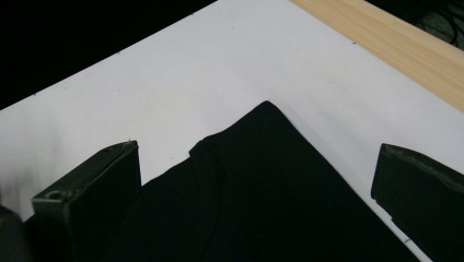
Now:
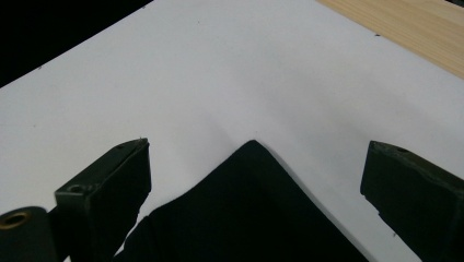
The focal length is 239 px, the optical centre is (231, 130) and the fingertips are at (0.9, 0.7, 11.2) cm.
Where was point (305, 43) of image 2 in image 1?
[306, 45]
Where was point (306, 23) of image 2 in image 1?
[308, 32]
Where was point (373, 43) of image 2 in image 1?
[351, 48]
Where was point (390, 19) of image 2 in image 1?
[367, 33]
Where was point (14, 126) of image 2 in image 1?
[105, 90]
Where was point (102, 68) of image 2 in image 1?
[164, 55]
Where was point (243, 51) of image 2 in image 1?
[263, 49]
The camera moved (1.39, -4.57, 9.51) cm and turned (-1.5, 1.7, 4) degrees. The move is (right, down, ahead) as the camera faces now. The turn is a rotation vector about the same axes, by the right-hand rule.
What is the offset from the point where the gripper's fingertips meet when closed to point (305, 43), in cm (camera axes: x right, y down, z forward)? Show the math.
In image 1: (306, 45)
Lens distortion: small, but the shift is too small to rely on once the turn is undone
Estimated depth ≈ 19.7 cm
Right of the camera ≈ 6.2 cm
Down from the camera ≈ -7.3 cm
Offset = (right, down, depth) - fingertips = (6.2, -7.3, 19.7) - (0.9, 0.7, 11.2) = (5.3, -8.0, 8.5) cm
Between the fingers? no
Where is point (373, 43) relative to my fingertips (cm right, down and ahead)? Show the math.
In image 1: (351, 48)
Lens distortion: small
Without the rotation = (351, 48) rotated by (1.5, -1.7, -4) degrees = (337, 34)
Parallax in x = 337 - 373 = -36 px
Pixels from centre = 337 - 231 = 106 px
Depth = (focal length · move right - pixels from centre · move ahead) / parallax = (239 · 1.39 - 106 · 9.51) / (-36) = (332.21 - 1008.06) / (-36) = -675.85 / (-36) = 18.8 cm
Right of the camera ≈ 11.3 cm
Down from the camera ≈ -7.0 cm
Offset = (right, down, depth) - fingertips = (11.3, -7.0, 18.8) - (0.9, 0.7, 11.2) = (10.4, -7.7, 7.6) cm
Between the fingers? no
